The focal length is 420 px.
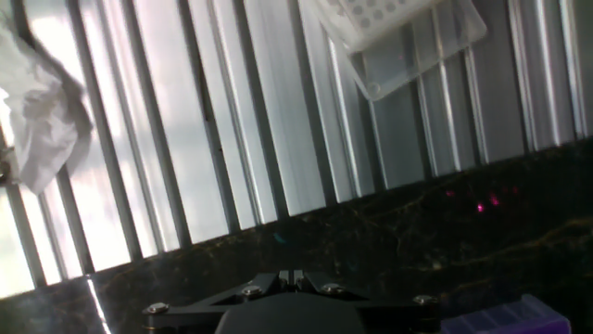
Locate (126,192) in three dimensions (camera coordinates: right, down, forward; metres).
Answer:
(-0.132, 0.023, 0.322)

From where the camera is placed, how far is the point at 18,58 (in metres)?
0.294

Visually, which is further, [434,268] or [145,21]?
[434,268]

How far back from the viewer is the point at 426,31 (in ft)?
1.027

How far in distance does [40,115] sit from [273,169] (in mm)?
168

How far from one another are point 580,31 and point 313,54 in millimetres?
203

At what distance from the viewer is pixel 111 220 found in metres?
0.324

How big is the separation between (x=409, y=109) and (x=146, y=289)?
0.809 feet

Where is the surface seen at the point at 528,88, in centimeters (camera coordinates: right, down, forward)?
(17.5, -5.7, 32.1)

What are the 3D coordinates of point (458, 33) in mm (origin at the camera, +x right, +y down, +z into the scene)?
(119, -96, 314)

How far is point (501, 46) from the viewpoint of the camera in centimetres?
31.7

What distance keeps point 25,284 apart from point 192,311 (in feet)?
0.935

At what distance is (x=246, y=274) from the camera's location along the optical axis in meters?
0.330

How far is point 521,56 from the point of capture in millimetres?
318

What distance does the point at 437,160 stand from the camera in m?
0.325

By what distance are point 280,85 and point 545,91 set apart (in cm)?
20.2

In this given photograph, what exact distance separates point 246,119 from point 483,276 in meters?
0.224

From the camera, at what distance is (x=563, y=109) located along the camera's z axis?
0.323m

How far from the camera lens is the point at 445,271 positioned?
334 millimetres
